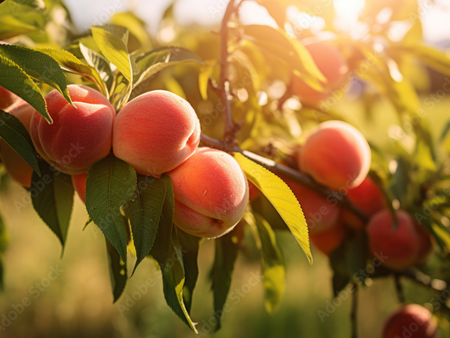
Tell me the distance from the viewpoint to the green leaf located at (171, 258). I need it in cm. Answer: 38.8 cm
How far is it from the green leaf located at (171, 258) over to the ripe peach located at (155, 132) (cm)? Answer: 9.6 cm
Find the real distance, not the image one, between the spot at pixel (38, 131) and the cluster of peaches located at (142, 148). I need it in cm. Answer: 8.0 cm
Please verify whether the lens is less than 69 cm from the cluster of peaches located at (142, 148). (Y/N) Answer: Y
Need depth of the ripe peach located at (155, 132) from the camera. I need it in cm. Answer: 37.9 cm
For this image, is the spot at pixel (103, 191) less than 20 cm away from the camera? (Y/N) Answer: N
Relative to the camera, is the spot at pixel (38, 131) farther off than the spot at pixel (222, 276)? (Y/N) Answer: N
